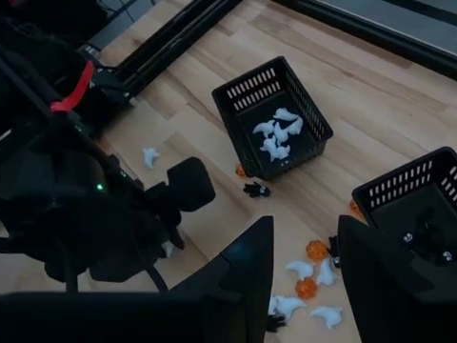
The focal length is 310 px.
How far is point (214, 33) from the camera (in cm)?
58.1
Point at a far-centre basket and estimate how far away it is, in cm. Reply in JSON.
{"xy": [268, 90], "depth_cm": 46.5}
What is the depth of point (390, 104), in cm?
42.0
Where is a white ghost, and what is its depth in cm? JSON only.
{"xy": [328, 312], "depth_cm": 32.1}
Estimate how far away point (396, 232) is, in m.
0.34
